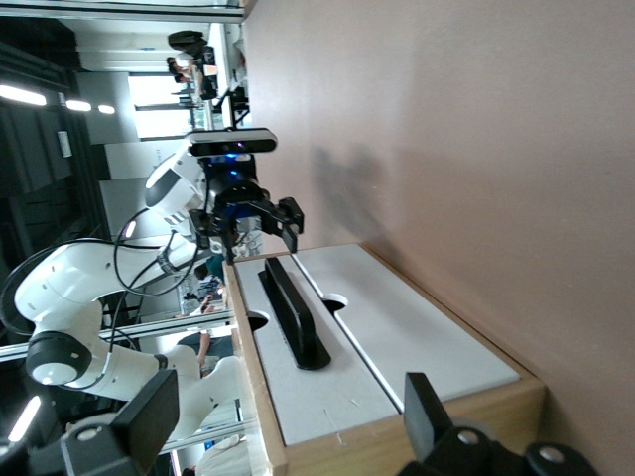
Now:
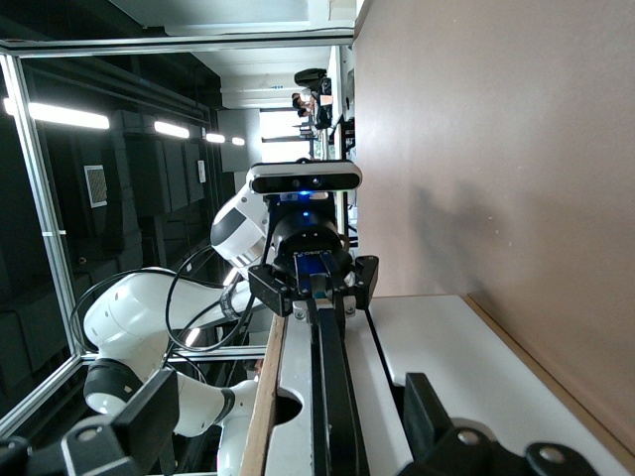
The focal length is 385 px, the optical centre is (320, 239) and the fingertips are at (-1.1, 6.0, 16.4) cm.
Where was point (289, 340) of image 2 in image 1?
[244, 282]
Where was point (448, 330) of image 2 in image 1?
[352, 265]
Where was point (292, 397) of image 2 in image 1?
[258, 316]
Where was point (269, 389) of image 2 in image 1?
[242, 312]
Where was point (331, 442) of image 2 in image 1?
[301, 321]
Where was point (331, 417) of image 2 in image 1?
[297, 309]
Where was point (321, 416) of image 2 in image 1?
[289, 311]
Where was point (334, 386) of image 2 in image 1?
[293, 295]
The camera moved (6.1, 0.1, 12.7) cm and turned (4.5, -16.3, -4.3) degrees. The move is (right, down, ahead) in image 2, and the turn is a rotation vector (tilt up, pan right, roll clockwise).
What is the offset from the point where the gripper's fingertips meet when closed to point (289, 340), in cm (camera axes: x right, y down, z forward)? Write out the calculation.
In image 1: (244, 282)
Lens distortion: small
With the camera's turn undone = (244, 282) rotated by (-4.5, 16.3, 4.3) degrees = (350, 310)
Disparity in x = 350 - 289 = 61 px
Pixels from centre = 350 - 320 = 30 px
Depth = (focal length * move right - pixels from centre * move ahead) / disparity = (385 * 6.1 - 30 * 12.7) / 61 = (2348.5 - 381) / 61 = 1967.5 / 61 = 32.3 cm
Right of the camera = (x - centre x) * depth / focal length = (289 - 320) * 32.3 / 385 = -2.6 cm
Down from the camera = (y - centre y) * depth / focal length = (340 - 239) * 32.3 / 385 = 8.5 cm
Offset = (right, down, depth) - fingertips = (-2.6, 8.5, 32.3) - (-1.1, 6.0, 16.4) = (-1.5, 2.5, 15.9) cm
Would the fingertips close on that exact spot? no
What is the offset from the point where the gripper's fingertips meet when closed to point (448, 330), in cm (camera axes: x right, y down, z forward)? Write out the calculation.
In image 1: (352, 265)
Lens distortion: small
With the camera's turn undone = (352, 265) rotated by (-4.5, 16.3, 4.3) degrees = (465, 305)
Disparity in y = 305 - 330 = -25 px
Pixels from centre = 305 - 239 = 66 px
Depth = (focal length * move down - pixels from centre * move ahead) / disparity = (385 * 0.1 - 66 * 12.7) / (-25) = (38.5 - 838.2) / (-25) = -799.7 / (-25) = 32.0 cm
Right of the camera ~ 10.8 cm
Down from the camera ~ 7.6 cm
Offset = (right, down, depth) - fingertips = (10.8, 7.6, 32.0) - (-1.1, 6.0, 16.4) = (11.9, 1.6, 15.6) cm
Would the fingertips close on that exact spot? no
